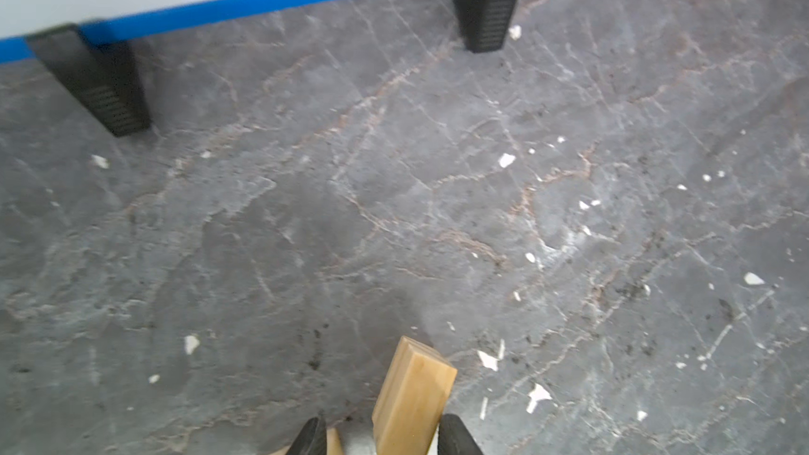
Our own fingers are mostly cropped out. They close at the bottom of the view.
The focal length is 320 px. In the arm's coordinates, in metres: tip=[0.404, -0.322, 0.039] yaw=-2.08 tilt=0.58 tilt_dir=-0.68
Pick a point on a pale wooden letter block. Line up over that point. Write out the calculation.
Pale wooden letter block: at (413, 406)
Going straight down, the gripper lands at: (382, 439)
Error right in the image: about 0.009 m
Error up in the image: about 0.011 m
Image right, in the arm's axes = (cos(yaw), sin(yaw)) = (cos(-2.08), sin(-2.08)) = (-0.487, -0.873)
Image up, in the arm's axes = (-sin(yaw), cos(yaw)) = (0.873, -0.487)
Move = error right * image right + error up * image up = 0.009 * (-0.487, -0.873) + 0.011 * (0.873, -0.487) = (0.005, -0.013) m
New position = tip + move = (0.404, -0.322) + (0.005, -0.013) = (0.409, -0.335) m
Distance to move = sqrt(0.005^2 + (-0.013)^2) = 0.014 m
Already lined up (within 0.02 m)? 0.014 < 0.02, so yes
